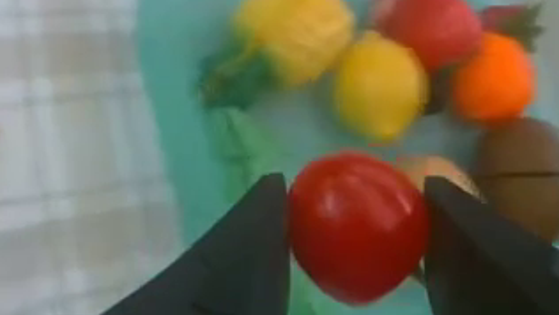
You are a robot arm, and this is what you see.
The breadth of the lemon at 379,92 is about 4.4 centimetres.
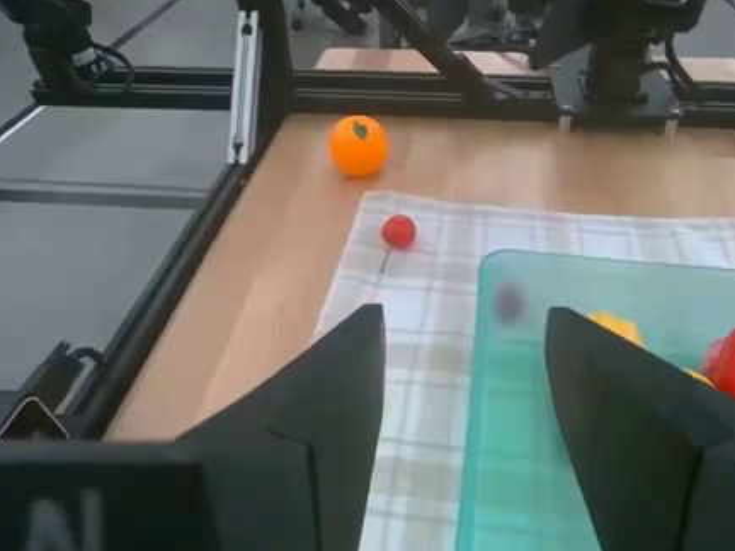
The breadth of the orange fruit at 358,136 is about 4.9 centimetres.
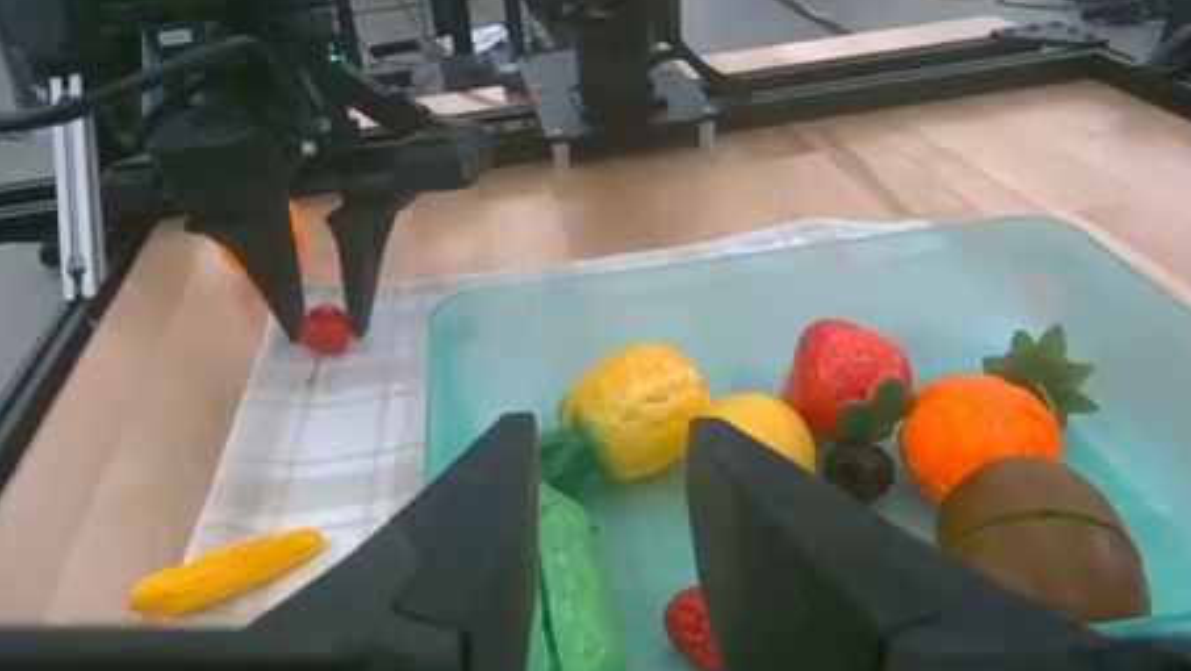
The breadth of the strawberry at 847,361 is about 4.1 centimetres.
